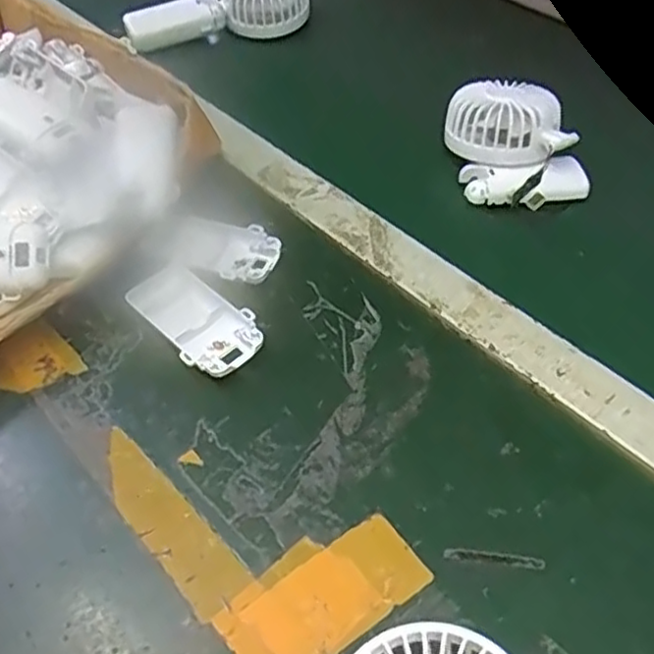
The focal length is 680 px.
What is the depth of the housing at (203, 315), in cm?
44.2
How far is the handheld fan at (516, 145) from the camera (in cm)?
52.7
